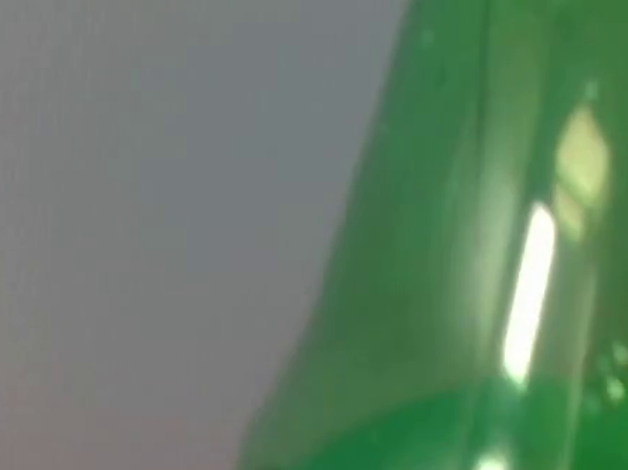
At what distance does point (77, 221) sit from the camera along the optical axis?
21.4 centimetres

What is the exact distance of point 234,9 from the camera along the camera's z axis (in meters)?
0.22

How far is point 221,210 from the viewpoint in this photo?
228 millimetres

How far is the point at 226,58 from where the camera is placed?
0.22 meters
